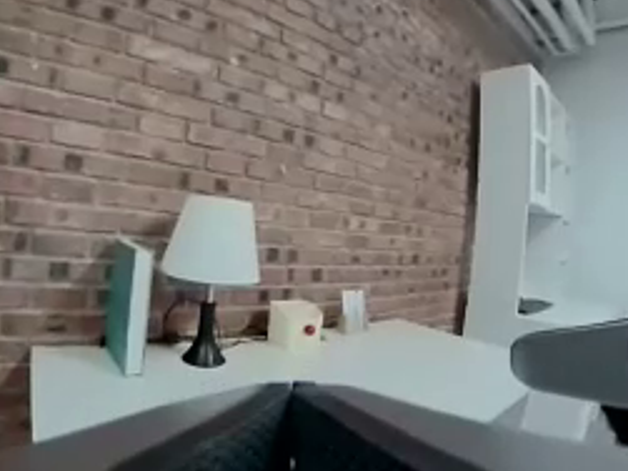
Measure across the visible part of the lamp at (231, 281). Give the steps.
Real size ≈ 14.8 cm
Opposite edges: (183, 281), (258, 281)
Size in pixels = 258 - 183 = 75 px
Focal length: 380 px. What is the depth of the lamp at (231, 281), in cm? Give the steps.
Distance from the camera = focal length × real size / size in pixels = 380 × 14.8 / 75 = 75.0 cm
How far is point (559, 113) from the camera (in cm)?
186.5
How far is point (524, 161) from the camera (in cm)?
153.3
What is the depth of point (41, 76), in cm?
67.2
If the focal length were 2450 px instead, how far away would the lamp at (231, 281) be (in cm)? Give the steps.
Distance from the camera = focal length × real size / size in pixels = 2450 × 14.8 / 75 = 483.5 cm
